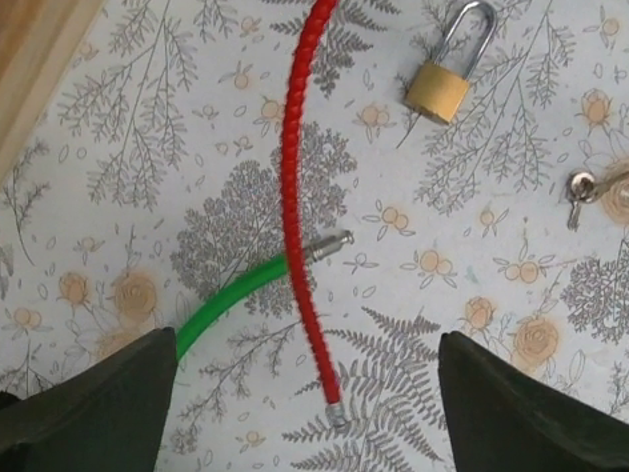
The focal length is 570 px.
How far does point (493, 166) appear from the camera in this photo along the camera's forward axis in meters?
0.345

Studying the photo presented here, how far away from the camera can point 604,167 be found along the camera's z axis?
13.52 inches

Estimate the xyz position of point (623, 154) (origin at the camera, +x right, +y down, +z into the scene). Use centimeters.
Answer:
(18.5, -4.9, 34.3)

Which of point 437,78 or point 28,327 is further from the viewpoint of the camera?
point 28,327

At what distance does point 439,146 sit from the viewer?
1.135ft

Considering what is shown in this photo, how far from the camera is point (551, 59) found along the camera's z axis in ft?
1.122

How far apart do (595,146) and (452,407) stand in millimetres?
270

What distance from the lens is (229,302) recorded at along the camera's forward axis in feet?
1.132

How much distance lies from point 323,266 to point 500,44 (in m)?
0.168

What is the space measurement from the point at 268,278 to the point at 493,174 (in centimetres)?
14.9

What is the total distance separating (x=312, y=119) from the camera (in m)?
0.348

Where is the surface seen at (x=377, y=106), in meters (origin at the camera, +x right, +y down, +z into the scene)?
(0.038, -0.077, 0.346)

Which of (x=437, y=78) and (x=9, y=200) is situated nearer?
(x=437, y=78)

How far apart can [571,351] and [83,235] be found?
12.19 inches

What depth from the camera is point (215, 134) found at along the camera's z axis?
13.78 inches

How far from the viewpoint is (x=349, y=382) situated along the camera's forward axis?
353 millimetres

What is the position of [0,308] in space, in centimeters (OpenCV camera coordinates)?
(-19.8, 4.6, 35.8)

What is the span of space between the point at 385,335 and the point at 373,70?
6.30 inches

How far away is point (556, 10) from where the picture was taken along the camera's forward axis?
34.1 centimetres

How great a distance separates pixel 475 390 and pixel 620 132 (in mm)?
290
